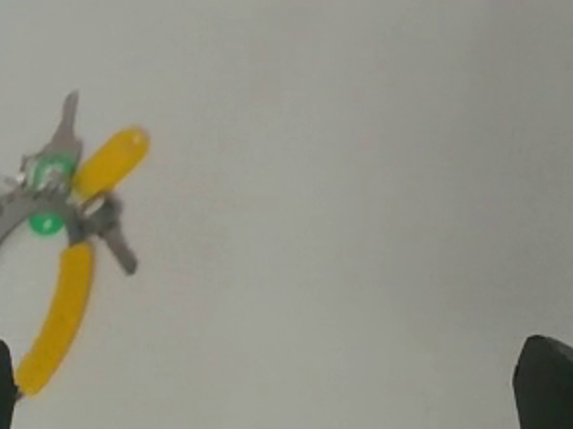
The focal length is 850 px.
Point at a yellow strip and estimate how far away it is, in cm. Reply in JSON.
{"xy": [42, 357], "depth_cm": 42.2}
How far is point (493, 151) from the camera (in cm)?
40.4
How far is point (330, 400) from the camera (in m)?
0.378
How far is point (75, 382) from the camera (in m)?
0.414
